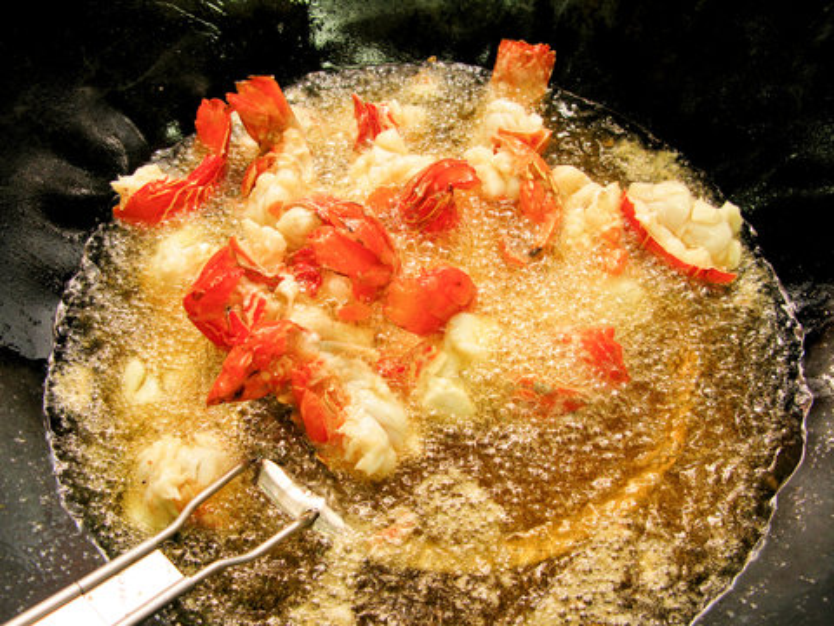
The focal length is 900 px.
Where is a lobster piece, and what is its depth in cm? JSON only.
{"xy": [318, 395], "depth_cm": 38.6}
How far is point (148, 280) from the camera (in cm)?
45.2
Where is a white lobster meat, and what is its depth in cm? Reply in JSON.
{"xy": [685, 228], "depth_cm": 45.5}
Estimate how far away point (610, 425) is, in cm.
41.6
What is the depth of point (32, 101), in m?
0.465
